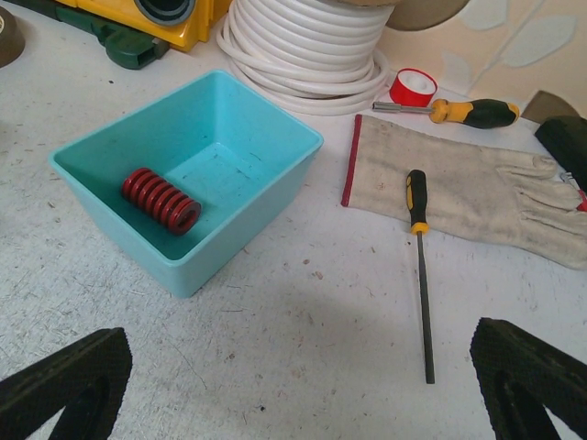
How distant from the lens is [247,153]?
315 millimetres

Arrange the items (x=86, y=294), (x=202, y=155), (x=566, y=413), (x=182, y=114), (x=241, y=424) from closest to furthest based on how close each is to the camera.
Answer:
1. (x=566, y=413)
2. (x=241, y=424)
3. (x=86, y=294)
4. (x=182, y=114)
5. (x=202, y=155)

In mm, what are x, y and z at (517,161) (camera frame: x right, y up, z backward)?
(242, 61, -377)

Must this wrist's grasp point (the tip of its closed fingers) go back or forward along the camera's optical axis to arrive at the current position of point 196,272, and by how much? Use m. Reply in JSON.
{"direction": "forward", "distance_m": 0.114}

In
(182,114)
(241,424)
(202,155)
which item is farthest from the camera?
(202,155)

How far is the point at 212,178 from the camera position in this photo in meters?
0.304

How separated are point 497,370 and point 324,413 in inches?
6.51

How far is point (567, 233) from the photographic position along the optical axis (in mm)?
328

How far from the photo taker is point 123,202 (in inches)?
10.59

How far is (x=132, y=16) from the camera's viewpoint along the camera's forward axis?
0.358 metres

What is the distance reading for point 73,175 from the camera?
223 millimetres

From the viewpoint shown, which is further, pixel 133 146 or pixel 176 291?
pixel 133 146

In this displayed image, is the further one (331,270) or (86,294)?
(331,270)

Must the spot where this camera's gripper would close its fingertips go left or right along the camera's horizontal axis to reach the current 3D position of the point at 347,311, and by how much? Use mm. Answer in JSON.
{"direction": "right", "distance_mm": 41}

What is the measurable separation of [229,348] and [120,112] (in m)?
0.240

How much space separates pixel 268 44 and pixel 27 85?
22.7cm

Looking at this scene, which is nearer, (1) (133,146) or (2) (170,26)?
(1) (133,146)

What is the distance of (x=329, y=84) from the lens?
36.7cm

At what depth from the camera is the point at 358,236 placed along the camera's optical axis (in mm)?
303

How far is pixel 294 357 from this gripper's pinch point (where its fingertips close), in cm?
15.3

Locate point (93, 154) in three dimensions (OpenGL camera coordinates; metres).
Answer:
(-0.127, 0.041, -0.227)

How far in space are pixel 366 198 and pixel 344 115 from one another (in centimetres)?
12.5

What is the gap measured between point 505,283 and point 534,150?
214 millimetres

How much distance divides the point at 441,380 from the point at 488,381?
185mm

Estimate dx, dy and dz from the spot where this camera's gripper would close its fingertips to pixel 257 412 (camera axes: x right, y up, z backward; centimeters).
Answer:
(-2.1, -8.5, -11.8)

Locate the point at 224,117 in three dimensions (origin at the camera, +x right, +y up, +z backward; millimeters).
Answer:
(-57, 87, -306)

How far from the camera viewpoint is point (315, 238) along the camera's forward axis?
0.293 m
